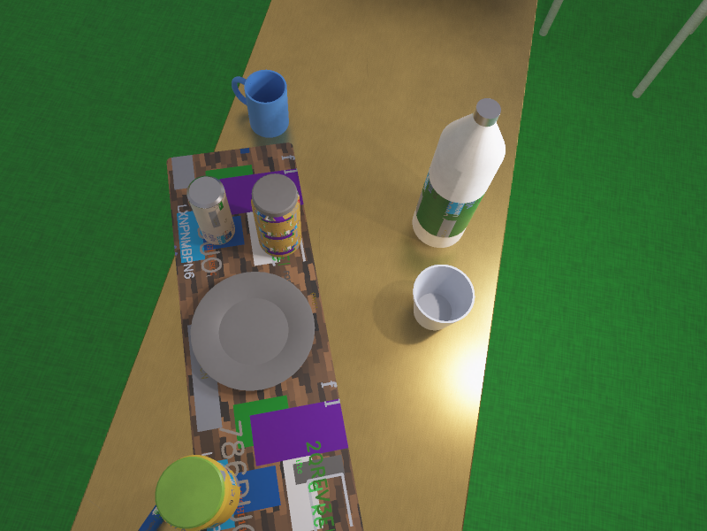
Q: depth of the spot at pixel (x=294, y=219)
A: About 33.7 inches.
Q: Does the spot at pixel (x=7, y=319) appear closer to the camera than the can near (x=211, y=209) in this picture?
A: No.
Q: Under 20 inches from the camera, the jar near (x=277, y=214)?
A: No.
